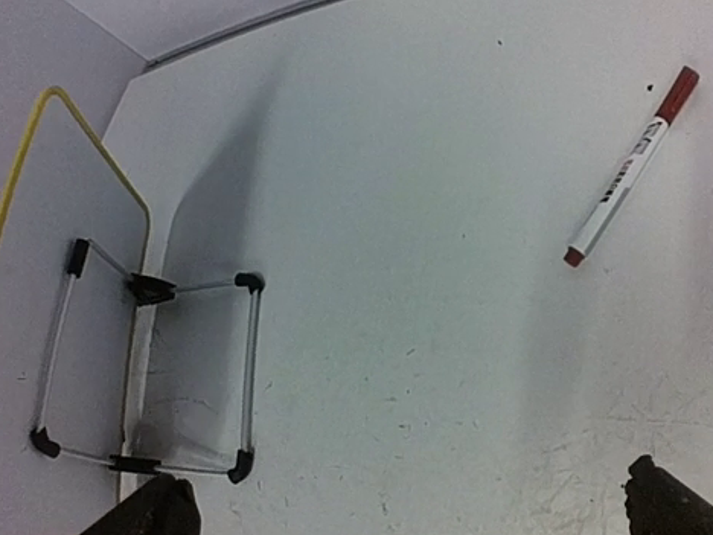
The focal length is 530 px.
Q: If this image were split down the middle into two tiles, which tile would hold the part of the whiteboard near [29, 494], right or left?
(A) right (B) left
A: B
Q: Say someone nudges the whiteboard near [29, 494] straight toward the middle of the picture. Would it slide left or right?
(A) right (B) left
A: A
